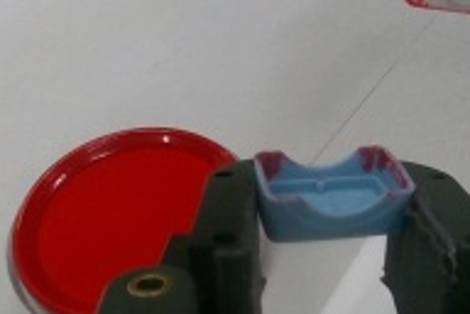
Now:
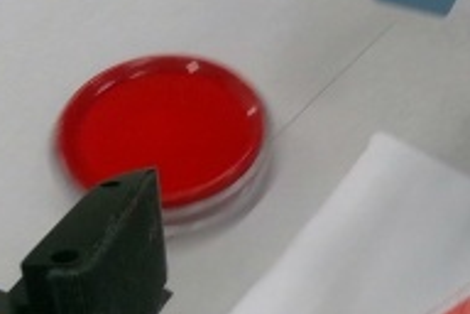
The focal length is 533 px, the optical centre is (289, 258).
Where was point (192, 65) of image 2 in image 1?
[162, 136]
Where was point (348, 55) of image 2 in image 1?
[347, 105]
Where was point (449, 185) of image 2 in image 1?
out of view
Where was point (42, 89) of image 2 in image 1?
[1, 176]
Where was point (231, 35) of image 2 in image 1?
[212, 93]
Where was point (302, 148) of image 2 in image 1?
hidden
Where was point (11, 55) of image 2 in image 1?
out of view
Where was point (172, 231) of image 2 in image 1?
out of view
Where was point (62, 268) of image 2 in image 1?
on the gripper
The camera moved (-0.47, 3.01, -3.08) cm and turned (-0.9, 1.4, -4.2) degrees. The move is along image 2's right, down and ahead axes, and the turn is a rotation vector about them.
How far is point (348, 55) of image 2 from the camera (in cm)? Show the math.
Same point in image 1: (347, 105)
Lens distortion: small
Corrected for the turn = (347, 105) rotated by (0.9, -1.4, 4.2) degrees = (345, 101)
Shift in y = 101 - 55 = 46 px
Pixels from centre = 101 - 258 = -157 px
Depth = (focal length * move down - pixels from centre * move ahead) / shift = (533 * 3.01 - (-157) * (-3.08)) / 46 = (1604.33 - 483.56) / 46 = 1120.77 / 46 = 24.4 cm
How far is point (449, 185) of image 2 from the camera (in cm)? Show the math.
Same point in image 1: out of view, so can't triangulate
Depth ≈ 20.0 cm
